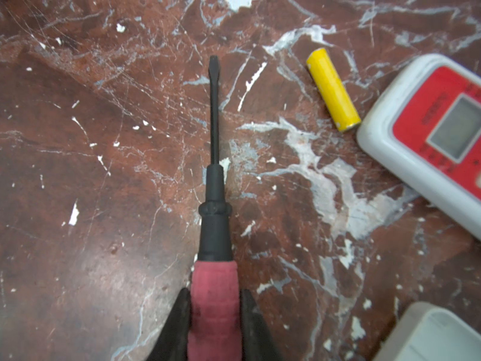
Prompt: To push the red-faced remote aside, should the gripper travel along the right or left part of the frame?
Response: Right

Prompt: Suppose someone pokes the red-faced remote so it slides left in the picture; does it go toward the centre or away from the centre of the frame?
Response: Toward the centre

